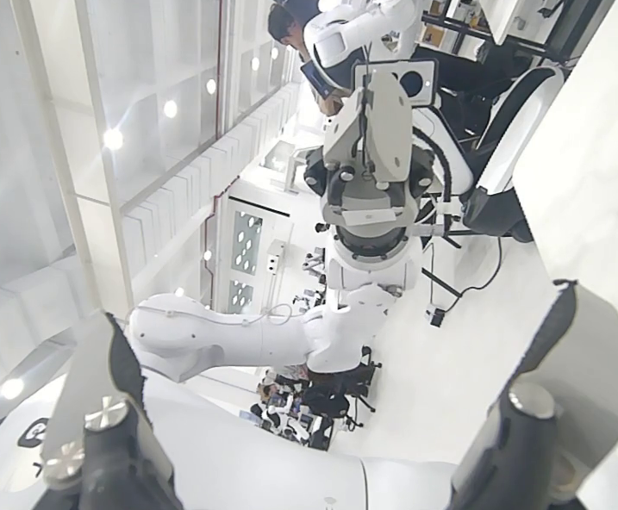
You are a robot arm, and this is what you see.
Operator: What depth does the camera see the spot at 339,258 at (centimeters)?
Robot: 37.4 centimeters.
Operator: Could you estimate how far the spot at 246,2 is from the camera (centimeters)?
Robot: 481.9 centimeters.
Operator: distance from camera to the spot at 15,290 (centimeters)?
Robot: 353.6 centimeters.
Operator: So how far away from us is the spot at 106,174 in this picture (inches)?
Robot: 141.5 inches.
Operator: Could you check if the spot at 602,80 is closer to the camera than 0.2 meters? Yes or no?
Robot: No.
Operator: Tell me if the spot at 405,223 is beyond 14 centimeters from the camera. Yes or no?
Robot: Yes.
